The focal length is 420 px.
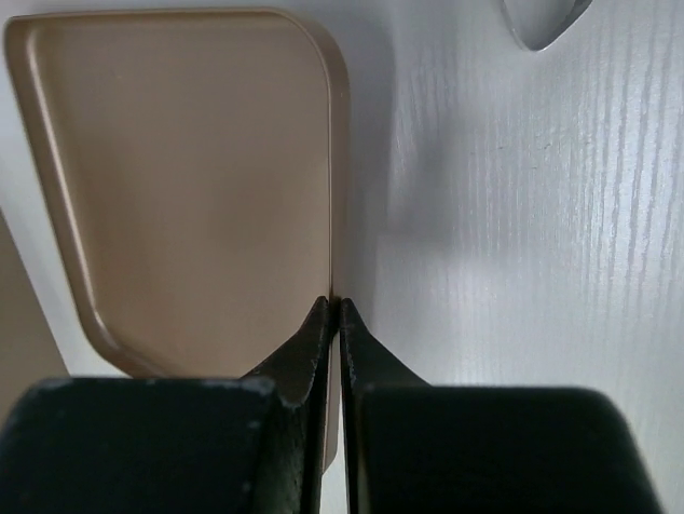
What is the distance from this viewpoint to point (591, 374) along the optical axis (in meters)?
0.166

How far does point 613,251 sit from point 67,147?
10.12 inches

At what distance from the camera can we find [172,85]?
17.8 centimetres

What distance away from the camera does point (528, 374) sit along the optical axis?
176mm

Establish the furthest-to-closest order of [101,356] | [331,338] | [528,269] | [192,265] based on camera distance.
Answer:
[101,356], [192,265], [528,269], [331,338]

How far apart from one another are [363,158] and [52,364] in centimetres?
27.1

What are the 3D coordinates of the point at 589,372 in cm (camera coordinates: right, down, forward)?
(9.8, 4.6, 16.6)

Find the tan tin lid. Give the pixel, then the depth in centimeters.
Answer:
(178,172), 19.5 centimeters

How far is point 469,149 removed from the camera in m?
0.150

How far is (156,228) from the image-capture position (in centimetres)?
21.6

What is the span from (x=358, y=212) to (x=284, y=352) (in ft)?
0.291

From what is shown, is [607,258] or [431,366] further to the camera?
[431,366]

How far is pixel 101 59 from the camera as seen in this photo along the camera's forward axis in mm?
189

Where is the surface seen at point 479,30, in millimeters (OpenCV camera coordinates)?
(44, -73, 135)

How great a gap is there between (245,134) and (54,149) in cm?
12.6

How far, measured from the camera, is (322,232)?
0.175 metres

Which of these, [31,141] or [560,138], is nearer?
[560,138]

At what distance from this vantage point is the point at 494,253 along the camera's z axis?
0.161 meters
